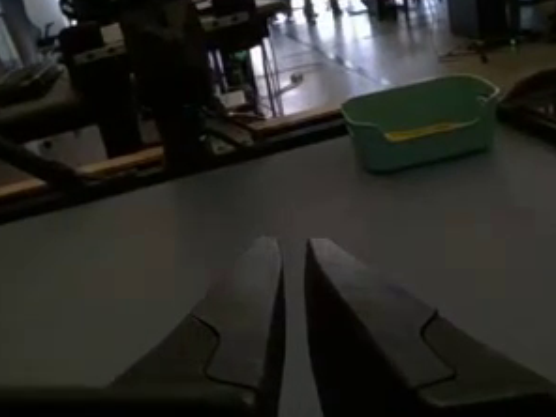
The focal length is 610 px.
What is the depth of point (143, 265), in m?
0.560
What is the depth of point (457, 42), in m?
4.521
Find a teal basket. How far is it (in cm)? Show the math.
Location: (449, 128)
Opposite edges: (352, 138), (495, 106)
Apparent size = √((495 - 352)² + (138 - 106)²) = 147 px
Actual size ≈ 14.9 cm
Depth = focal length · actual size / apparent size = 610 · 14.9 / 147 = 61.8 cm
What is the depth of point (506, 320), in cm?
37.5
